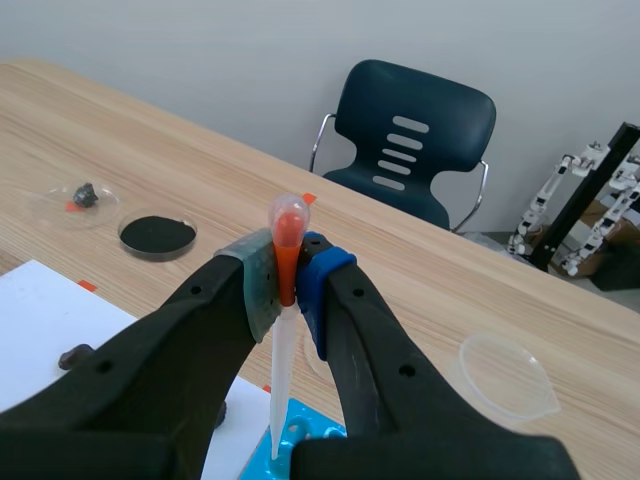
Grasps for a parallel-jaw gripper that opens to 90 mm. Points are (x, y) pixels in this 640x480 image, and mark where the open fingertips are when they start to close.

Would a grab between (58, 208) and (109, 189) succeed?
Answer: Yes

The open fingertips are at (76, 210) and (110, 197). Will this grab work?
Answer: No

